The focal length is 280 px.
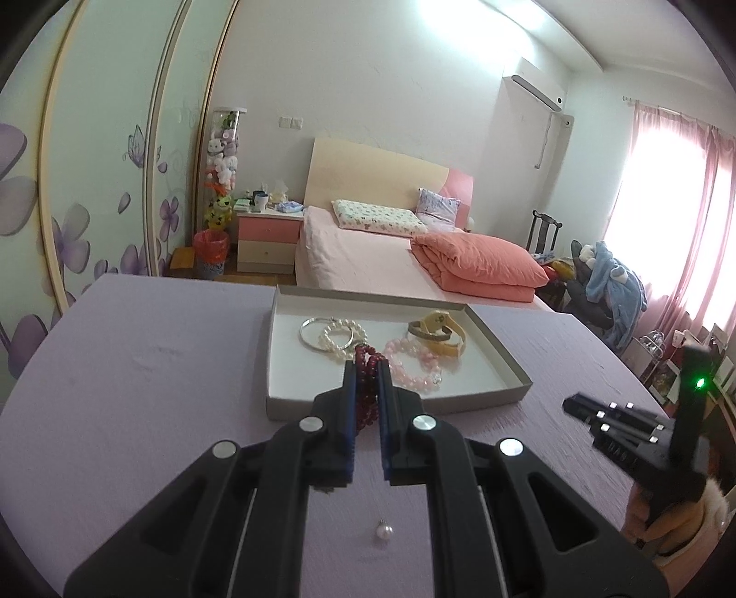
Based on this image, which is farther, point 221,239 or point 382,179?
point 382,179

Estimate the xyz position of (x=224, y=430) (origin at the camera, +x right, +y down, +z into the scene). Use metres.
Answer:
(-0.130, 0.118, 0.213)

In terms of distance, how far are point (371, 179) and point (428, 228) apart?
1.969 ft

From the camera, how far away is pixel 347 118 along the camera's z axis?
1.861 m

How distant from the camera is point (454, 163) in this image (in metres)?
2.266

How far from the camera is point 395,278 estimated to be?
1339mm

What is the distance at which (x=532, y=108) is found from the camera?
209.8cm

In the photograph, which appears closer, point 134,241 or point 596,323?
point 134,241

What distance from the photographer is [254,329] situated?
0.348 m

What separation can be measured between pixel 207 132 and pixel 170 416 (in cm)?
213.5

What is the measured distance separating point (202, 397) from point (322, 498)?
151 millimetres

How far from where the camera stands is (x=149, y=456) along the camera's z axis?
16.0 centimetres

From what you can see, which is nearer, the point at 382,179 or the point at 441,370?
the point at 441,370

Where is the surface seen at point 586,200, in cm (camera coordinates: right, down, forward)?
(225.9, -102.6, 212.6)

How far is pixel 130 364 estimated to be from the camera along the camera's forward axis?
23.0cm

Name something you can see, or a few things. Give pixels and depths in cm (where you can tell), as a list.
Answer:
- silver bangle (309, 334)
- pink bead bracelet (414, 366)
- shallow grey tray (502, 354): 38.4 cm
- dark red bead necklace (367, 391)
- yellow watch (442, 334)
- pearl bracelet (343, 336)

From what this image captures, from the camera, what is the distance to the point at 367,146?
199.8 cm

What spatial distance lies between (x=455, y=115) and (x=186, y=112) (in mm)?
2131
